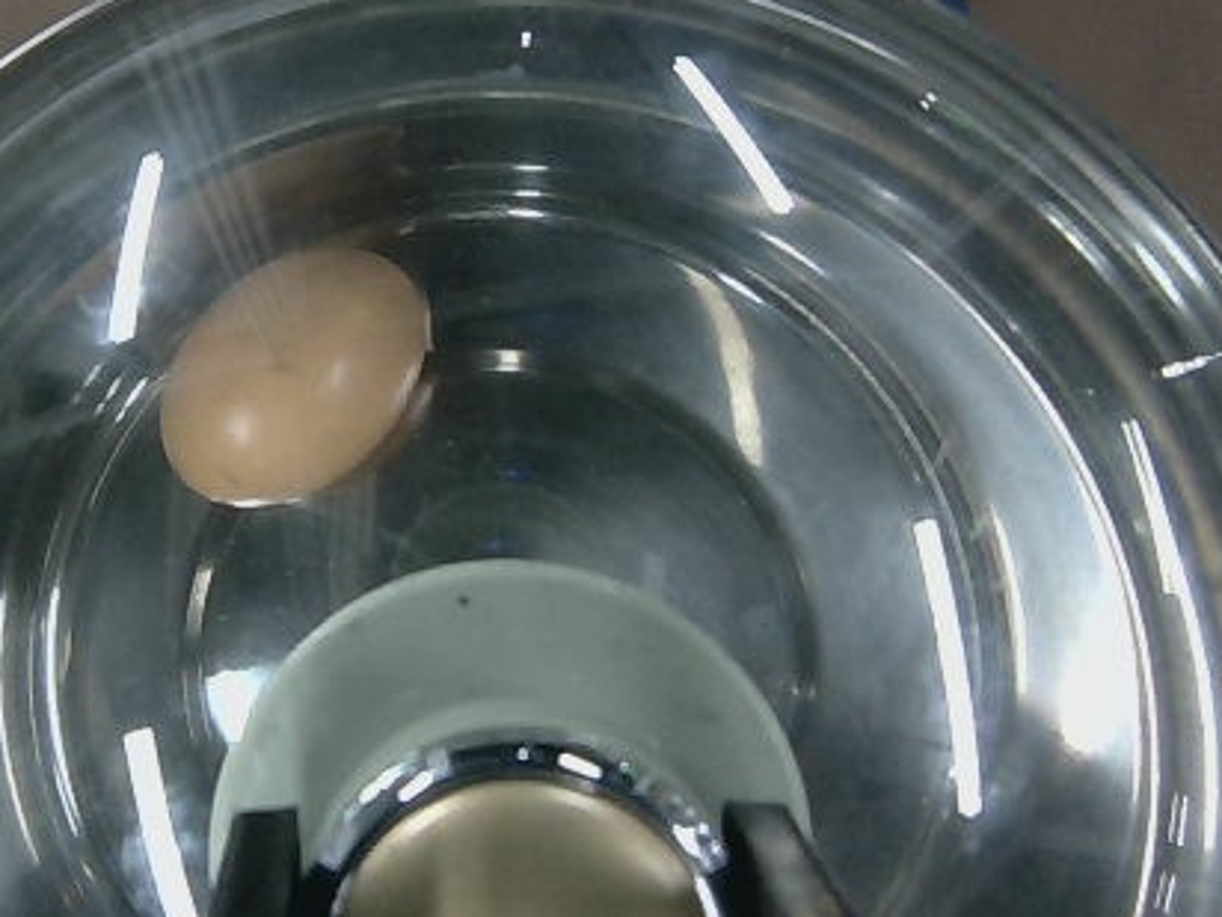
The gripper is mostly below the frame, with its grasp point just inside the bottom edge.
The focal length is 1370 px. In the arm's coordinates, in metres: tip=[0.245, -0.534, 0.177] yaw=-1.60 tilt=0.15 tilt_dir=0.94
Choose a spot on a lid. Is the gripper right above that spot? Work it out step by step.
Lid: pixel (820, 342)
Spot straight below the gripper: (511, 892)
Offset right in the picture ≈ 0.051 m
Offset up in the picture ≈ 0.065 m
Picture right, in the arm's axes = (cos(yaw), sin(yaw)) = (cos(-1.60), sin(-1.60)) = (-0.029, -1.000)
Picture up, in the arm's axes = (-sin(yaw), cos(yaw)) = (1.000, -0.029)
Move = offset right × picture right + offset up × picture up = 0.051 × (-0.029, -1.000) + 0.065 × (1.000, -0.029) = (0.064, -0.053) m
Target = tip + move = (0.245, -0.534) + (0.064, -0.053) = (0.309, -0.587) m
Length of the move = √(0.064² + (-0.053)²) = 0.083 m
Lined up (within 0.02 m)? 0.083 ≥ 0.02, so no
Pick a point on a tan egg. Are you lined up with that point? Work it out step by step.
Tan egg: pixel (292, 384)
Spot straight below the gripper: (511, 892)
Offset right in the picture ≈ -0.045 m
Offset up in the picture ≈ 0.059 m
Picture right, in the arm's axes = (cos(yaw), sin(yaw)) = (cos(-1.60), sin(-1.60)) = (-0.029, -1.000)
Picture up, in the arm's axes = (-sin(yaw), cos(yaw)) = (1.000, -0.029)
Move = offset right × picture right + offset up × picture up = -0.045 × (-0.029, -1.000) + 0.059 × (1.000, -0.029) = (0.060, 0.043) m
Target = tip + move = (0.245, -0.534) + (0.060, 0.043) = (0.305, -0.491) m
Length of the move = √(0.060² + 0.043²) = 0.074 m
Lined up (within 0.02 m)? 0.074 ≥ 0.02, so no
